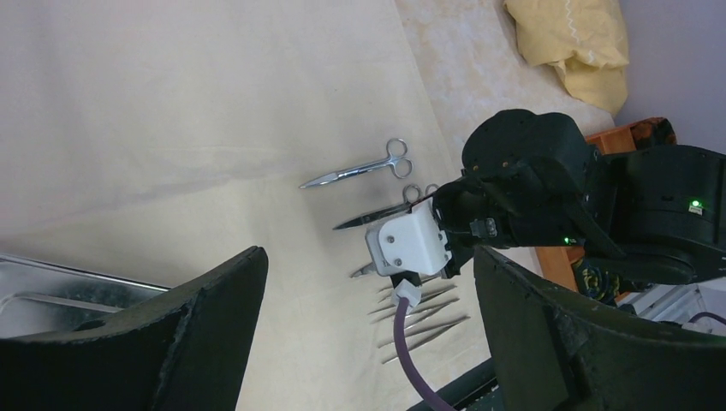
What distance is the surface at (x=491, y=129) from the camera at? 256mm
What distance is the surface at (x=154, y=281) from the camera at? 367mm
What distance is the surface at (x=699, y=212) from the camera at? 214mm
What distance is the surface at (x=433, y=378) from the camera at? 475mm
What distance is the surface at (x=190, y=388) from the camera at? 86mm
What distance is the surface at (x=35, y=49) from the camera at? 355mm
